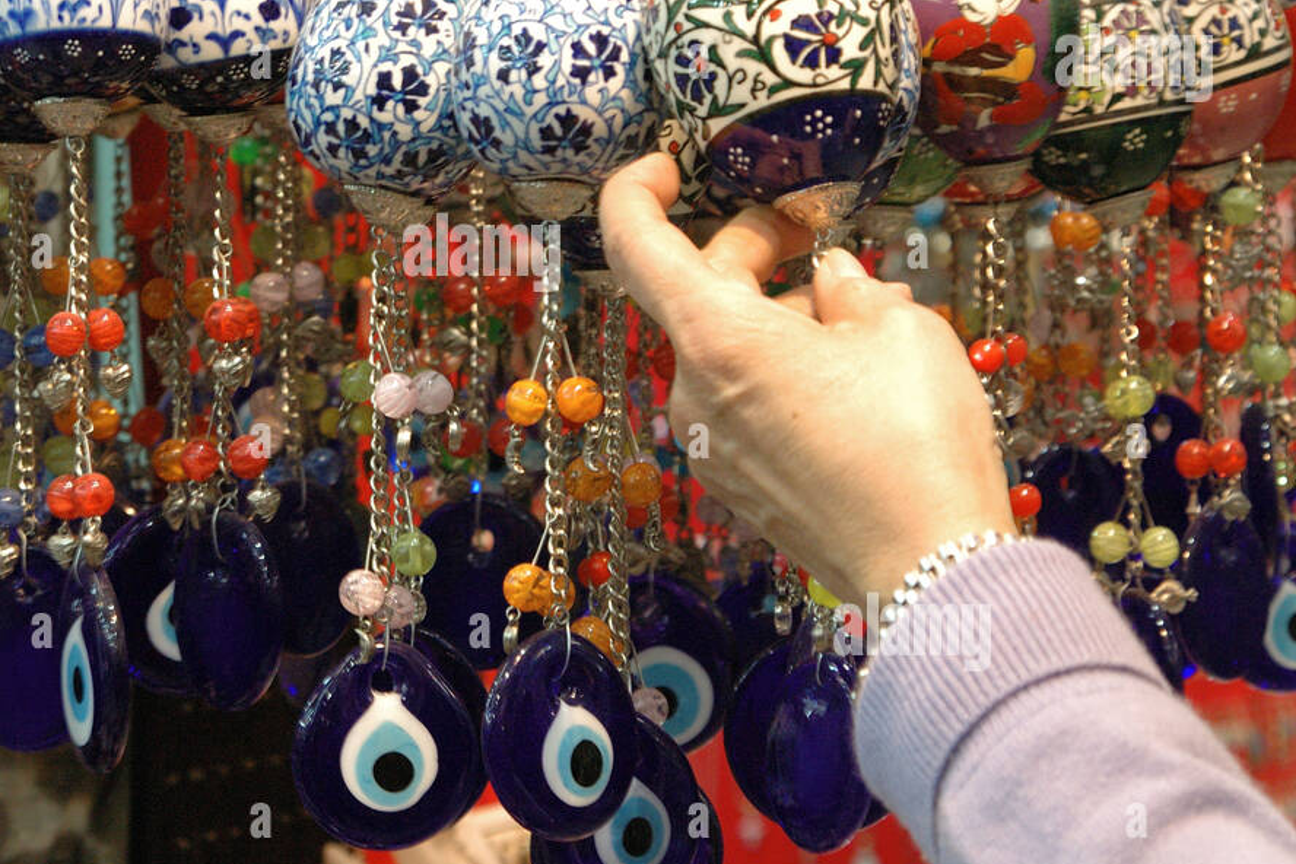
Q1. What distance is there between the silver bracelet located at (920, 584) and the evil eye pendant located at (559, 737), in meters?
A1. 0.175 m

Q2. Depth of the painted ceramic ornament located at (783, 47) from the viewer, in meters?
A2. 0.831 m

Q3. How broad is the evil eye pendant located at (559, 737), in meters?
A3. 0.049 m

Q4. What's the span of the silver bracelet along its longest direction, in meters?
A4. 0.057 m

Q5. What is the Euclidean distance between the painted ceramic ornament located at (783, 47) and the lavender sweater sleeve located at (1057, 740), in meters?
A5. 0.223 m

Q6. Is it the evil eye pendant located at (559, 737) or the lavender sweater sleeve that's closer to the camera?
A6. The lavender sweater sleeve

